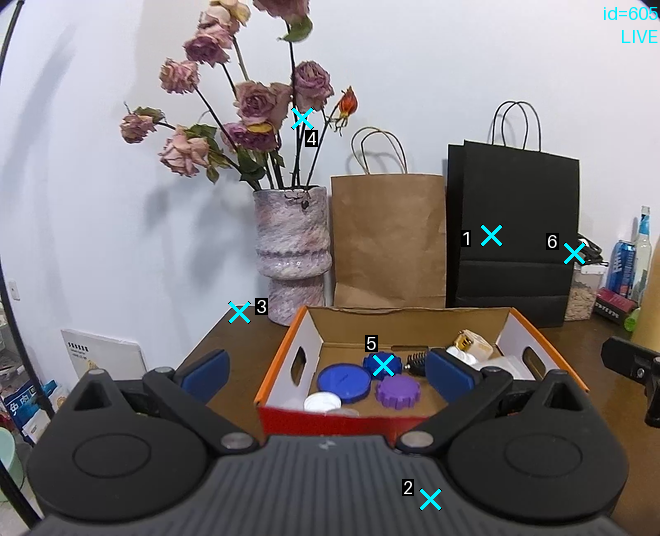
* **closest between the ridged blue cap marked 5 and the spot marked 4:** The ridged blue cap marked 5
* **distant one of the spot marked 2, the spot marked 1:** The spot marked 1
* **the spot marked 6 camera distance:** 441 mm
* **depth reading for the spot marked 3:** 610 mm
